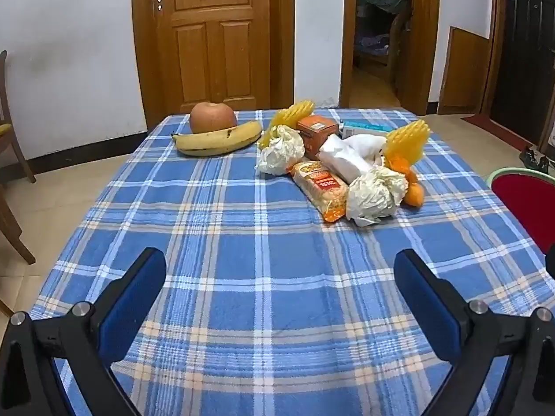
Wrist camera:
If the orange snack wrapper slid into the apple, which way would the apple get knocked from the camera's view, left or right?
=> left
Sweeping a vertical line from the image's left edge toward its right, would it reach the orange snack wrapper before the apple?
=> no
